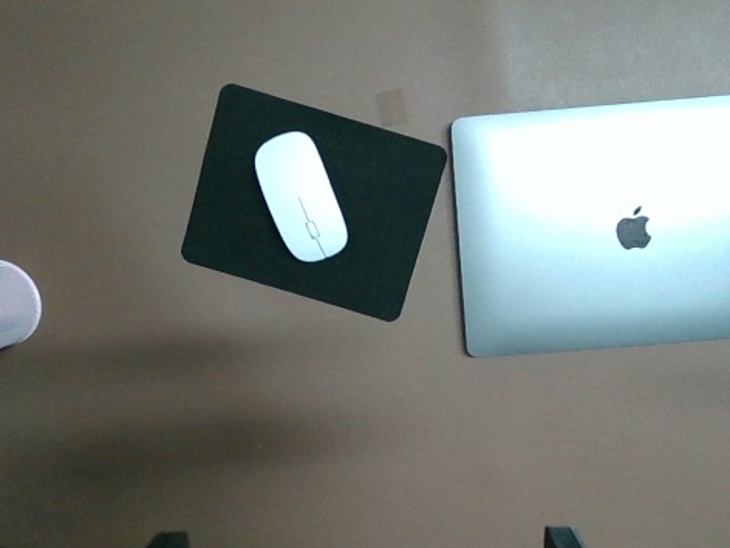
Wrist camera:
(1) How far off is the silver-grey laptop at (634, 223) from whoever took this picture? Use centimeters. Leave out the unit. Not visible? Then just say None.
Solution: 51.1
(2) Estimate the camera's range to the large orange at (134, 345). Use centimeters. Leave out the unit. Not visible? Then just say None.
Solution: None
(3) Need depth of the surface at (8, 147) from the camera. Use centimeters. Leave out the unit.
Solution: 56.6
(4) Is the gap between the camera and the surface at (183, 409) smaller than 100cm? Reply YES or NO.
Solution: YES
